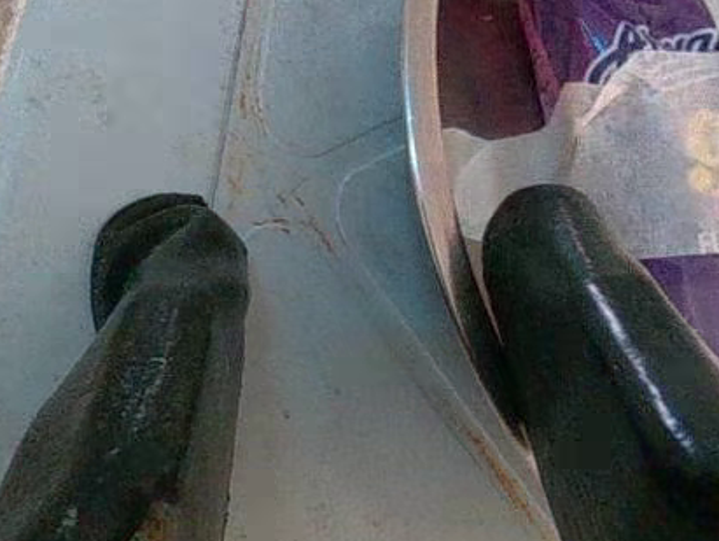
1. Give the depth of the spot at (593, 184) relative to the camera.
~11.1 centimetres
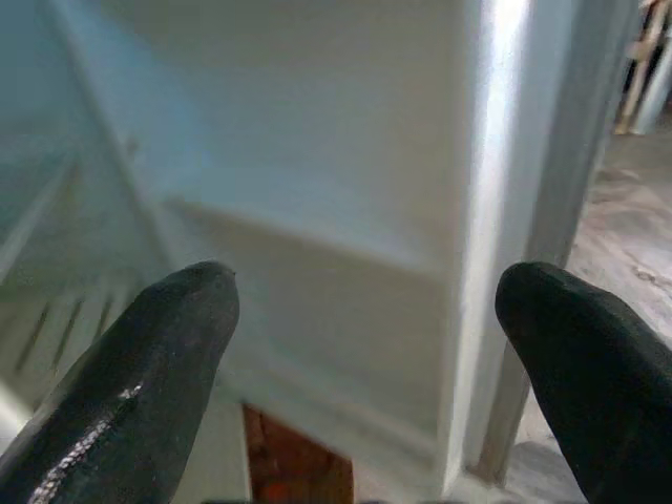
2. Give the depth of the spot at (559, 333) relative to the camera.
~8.0 centimetres
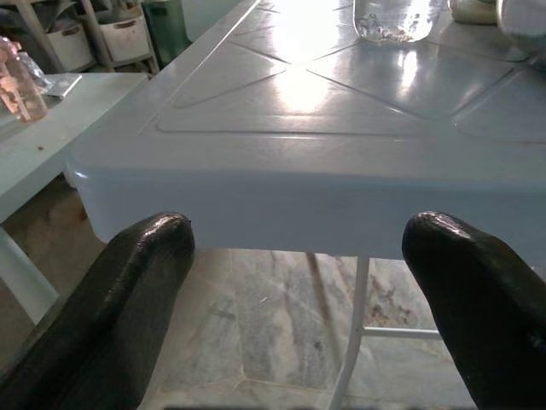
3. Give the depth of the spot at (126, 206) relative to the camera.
~14.5 centimetres
